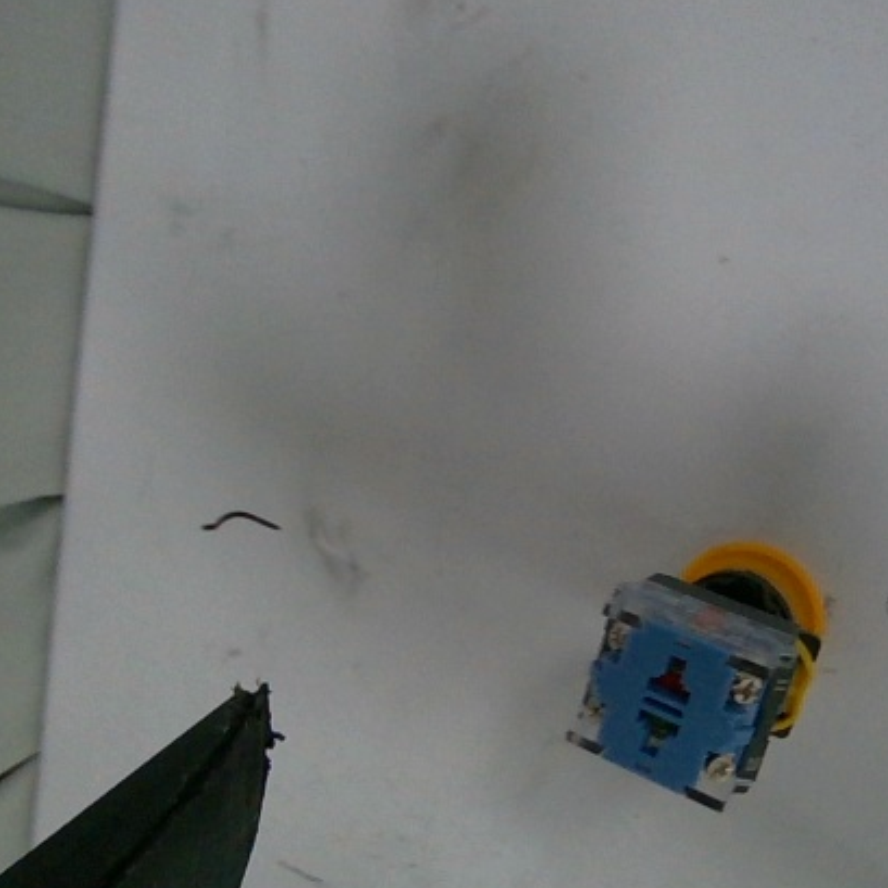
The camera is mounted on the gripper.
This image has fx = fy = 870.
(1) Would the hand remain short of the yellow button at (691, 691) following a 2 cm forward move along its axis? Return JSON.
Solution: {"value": true}
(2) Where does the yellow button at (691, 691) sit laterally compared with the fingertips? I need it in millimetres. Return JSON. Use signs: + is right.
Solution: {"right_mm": 19}
